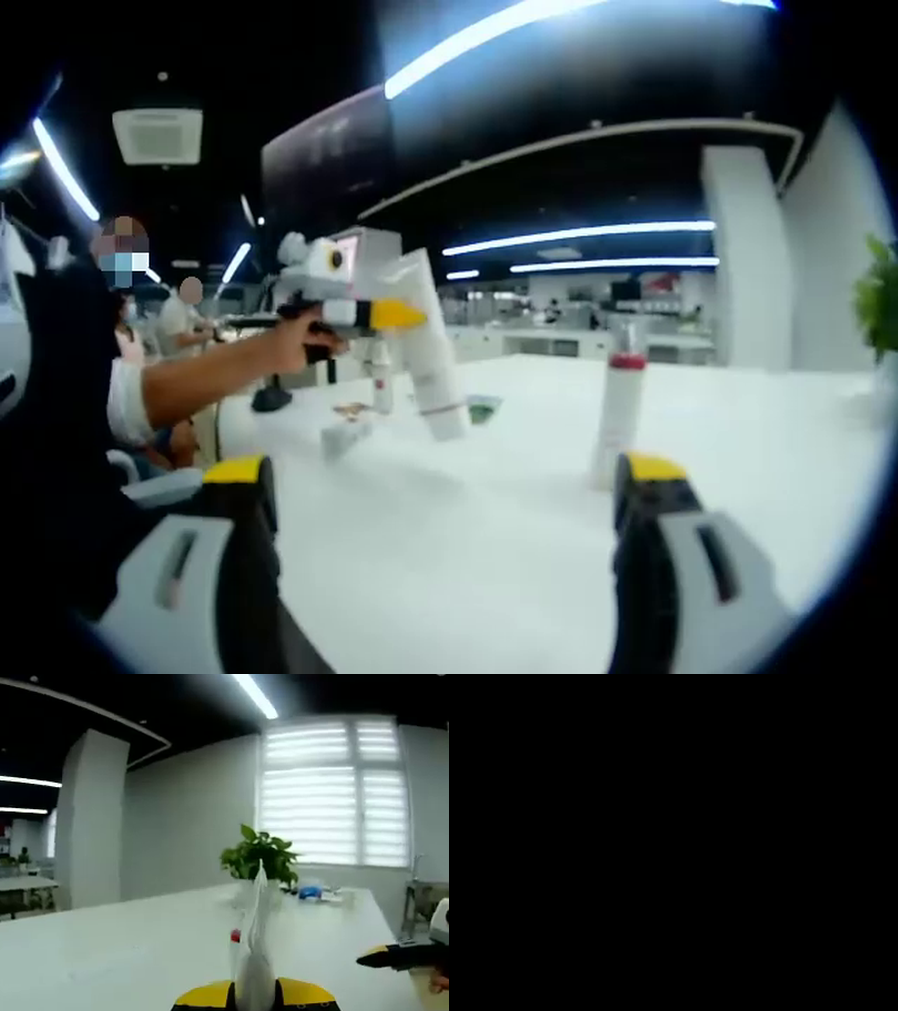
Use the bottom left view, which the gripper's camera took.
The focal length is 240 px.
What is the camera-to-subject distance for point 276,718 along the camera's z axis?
261.8cm

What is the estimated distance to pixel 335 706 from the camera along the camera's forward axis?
2.257 metres

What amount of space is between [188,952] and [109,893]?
8.123ft

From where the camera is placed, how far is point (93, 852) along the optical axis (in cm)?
243.6

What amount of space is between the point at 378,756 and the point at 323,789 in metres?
0.764

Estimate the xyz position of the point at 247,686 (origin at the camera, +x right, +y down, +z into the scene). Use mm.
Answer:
(156, -1449, 1816)

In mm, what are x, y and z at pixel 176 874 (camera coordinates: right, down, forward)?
(-660, 428, 3095)

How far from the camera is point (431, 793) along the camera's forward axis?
166.9 cm

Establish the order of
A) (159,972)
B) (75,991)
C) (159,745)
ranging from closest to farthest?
(75,991), (159,972), (159,745)

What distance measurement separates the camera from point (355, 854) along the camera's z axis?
2.101m

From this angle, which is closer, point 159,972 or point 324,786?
point 159,972

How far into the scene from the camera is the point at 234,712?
2.660m

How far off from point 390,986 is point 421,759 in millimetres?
2578

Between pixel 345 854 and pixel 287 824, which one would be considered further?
pixel 287 824

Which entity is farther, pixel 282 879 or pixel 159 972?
pixel 282 879

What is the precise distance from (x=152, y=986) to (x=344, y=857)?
2.254 m

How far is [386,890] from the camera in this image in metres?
1.882

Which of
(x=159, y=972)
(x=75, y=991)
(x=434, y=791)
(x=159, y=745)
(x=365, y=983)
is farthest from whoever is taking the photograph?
(x=159, y=745)

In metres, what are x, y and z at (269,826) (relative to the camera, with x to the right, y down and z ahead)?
(0.500, -0.182, 2.572)

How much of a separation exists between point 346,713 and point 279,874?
7.796ft

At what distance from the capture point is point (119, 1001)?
0.283 meters

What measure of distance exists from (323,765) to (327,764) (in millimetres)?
52

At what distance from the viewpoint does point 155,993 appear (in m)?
0.321
